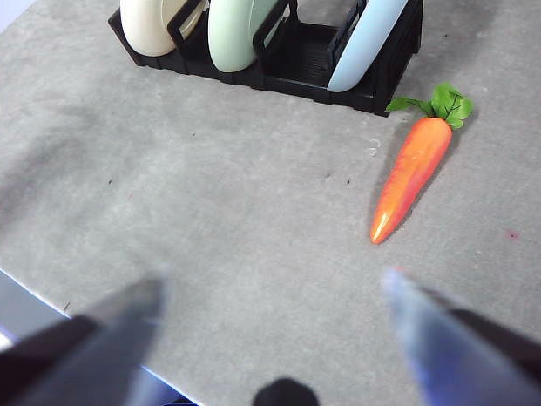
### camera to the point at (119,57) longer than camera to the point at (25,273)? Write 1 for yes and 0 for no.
1

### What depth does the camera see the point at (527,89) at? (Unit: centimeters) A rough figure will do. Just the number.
42

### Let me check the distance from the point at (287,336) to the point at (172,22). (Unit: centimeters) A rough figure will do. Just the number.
41

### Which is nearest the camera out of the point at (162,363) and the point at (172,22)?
point at (162,363)

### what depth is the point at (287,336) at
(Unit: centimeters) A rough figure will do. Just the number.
35

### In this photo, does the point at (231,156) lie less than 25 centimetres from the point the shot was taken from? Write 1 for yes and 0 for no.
0

